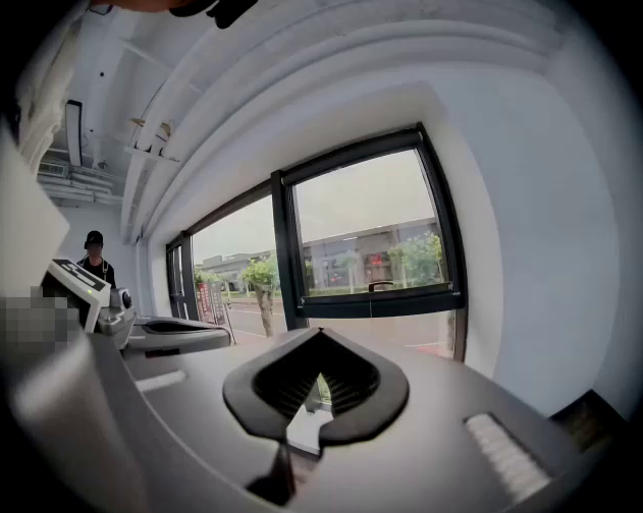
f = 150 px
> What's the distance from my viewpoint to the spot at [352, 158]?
70.8 centimeters from the camera.
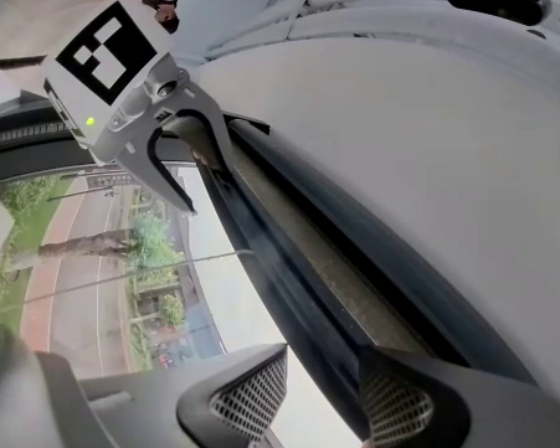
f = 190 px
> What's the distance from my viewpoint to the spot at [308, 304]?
10.3 centimeters from the camera.
